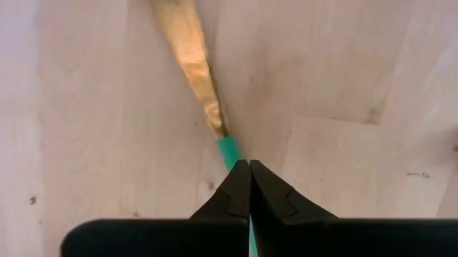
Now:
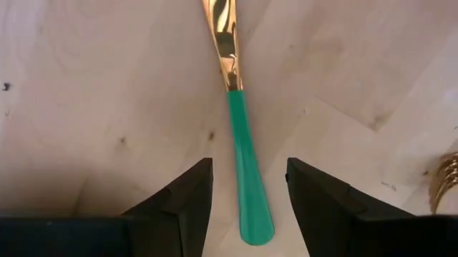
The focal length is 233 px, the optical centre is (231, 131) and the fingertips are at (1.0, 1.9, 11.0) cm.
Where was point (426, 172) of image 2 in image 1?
[456, 146]
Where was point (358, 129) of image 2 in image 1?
[355, 129]
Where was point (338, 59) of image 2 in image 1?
[303, 72]
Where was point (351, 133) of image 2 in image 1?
[349, 136]
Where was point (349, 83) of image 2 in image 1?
[325, 89]
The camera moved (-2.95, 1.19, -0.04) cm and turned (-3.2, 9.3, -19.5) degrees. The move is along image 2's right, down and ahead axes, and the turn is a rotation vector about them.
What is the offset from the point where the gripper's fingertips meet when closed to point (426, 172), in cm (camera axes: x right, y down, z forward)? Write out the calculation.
Match in image 1: (456, 146)
Lens distortion: small
With the camera's turn undone = (456, 146) rotated by (3.2, -9.3, 19.5) degrees = (378, 191)
Shift in x = 378 - 426 = -48 px
Pixels from centre = 378 - 231 = 147 px
Depth = (focal length · move right - pixels from centre · move ahead) / shift = (233 · (-2.95) - 147 · (-0.04)) / (-48) = (-687.35 - (-5.88)) / (-48) = -681.47 / (-48) = 14.2 cm
Right of the camera ≈ 12.1 cm
Down from the camera ≈ 2.6 cm
From the fingertips = (right, down, depth) - fingertips = (12.1, 2.6, 14.2) - (1.0, 1.9, 11.0) = (11.1, 0.7, 3.2) cm
Would closing now pinch that exact spot? no
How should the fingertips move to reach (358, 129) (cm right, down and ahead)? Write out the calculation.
Match in image 1: (355, 129)
Lens distortion: small
With the camera's turn undone = (355, 129) rotated by (3.2, -9.3, 19.5) degrees = (307, 149)
Shift in x = 307 - 358 = -51 px
Pixels from centre = 307 - 231 = 76 px
Depth = (focal length · move right - pixels from centre · move ahead) / shift = (233 · (-2.95) - 76 · (-0.04)) / (-51) = (-687.35 - (-3.04)) / (-51) = -684.31 / (-51) = 13.4 cm
Right of the camera = (x - centre x) · depth / focal length = (358 - 231) · 13.4 / 233 = 7.3 cm
Down from the camera = (y - centre y) · depth / focal length = (129 - 131) · 13.4 / 233 = -0.1 cm
From the fingertips = (right, down, depth) - fingertips = (7.3, -0.1, 13.4) - (1.0, 1.9, 11.0) = (6.3, -2.0, 2.4) cm
Would closing now pinch that exact spot? no
